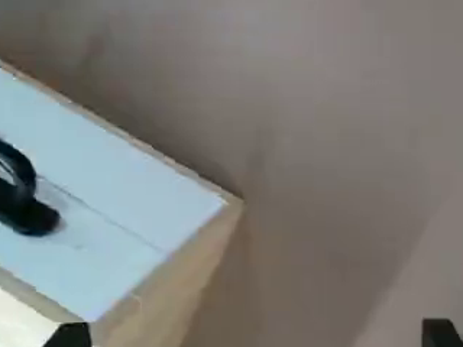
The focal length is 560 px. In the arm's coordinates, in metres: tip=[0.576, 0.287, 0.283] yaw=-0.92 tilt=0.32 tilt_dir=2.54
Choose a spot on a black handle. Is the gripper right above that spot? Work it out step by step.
Black handle: pixel (9, 201)
Going straight down, the gripper lands at: (395, 124)
Offset right in the image ≈ -0.201 m
Offset up in the image ≈ -0.023 m
Image right, in the arm's axes = (cos(yaw), sin(yaw)) = (cos(-0.92), sin(-0.92)) = (0.606, -0.796)
Image up, in the arm's axes = (-sin(yaw), cos(yaw)) = (0.796, 0.606)
Move = offset right × image right + offset up × image up = -0.201 × (0.606, -0.796) + (-0.023) × (0.796, 0.606) = (-0.140, 0.146) m
Goal = tip + move = (0.576, 0.287) + (-0.140, 0.146) = (0.436, 0.433) m
Distance to move = √((-0.140)² + 0.146²) = 0.202 m
Lined up (within 0.02 m)? 0.202 ≥ 0.02, so no
